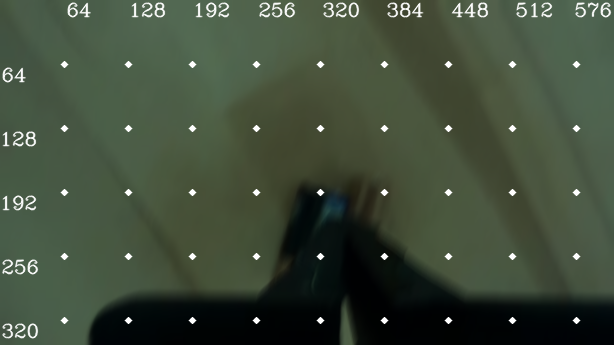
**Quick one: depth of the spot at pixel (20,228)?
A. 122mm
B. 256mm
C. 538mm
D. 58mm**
A

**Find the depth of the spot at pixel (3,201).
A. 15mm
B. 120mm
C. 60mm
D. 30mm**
B

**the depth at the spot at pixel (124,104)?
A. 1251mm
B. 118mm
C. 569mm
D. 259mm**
B

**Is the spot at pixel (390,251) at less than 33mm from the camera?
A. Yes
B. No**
B

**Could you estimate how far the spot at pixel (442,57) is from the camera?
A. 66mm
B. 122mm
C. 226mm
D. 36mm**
B

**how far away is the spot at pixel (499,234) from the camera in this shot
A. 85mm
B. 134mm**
B

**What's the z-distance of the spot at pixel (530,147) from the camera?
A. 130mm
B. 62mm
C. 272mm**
A

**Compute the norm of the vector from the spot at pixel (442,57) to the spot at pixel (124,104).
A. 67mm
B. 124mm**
B

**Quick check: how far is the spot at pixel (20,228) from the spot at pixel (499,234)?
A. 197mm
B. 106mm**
A

